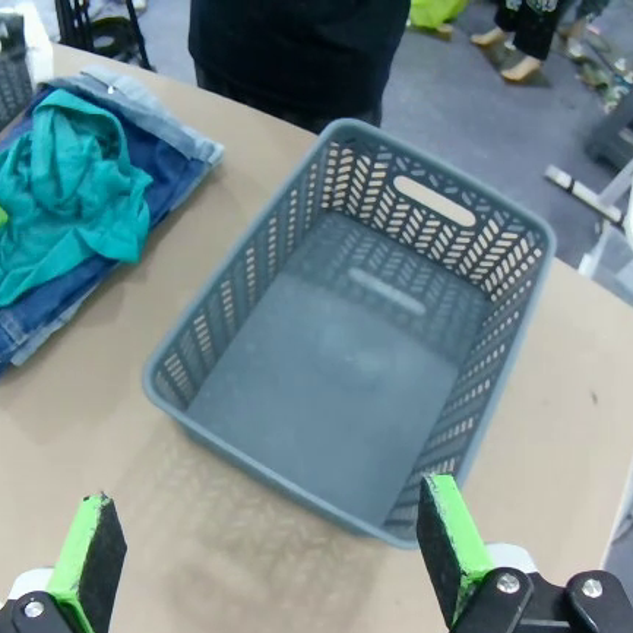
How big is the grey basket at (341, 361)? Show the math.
Actual size ≈ 22.0 cm
Opposite edges: (235, 248), (493, 406)
Size in the image = √((493 − 235)² + (406 − 248)²) = 303 px
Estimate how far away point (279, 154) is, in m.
0.58
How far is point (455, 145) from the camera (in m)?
1.78
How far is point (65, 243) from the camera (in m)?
0.43
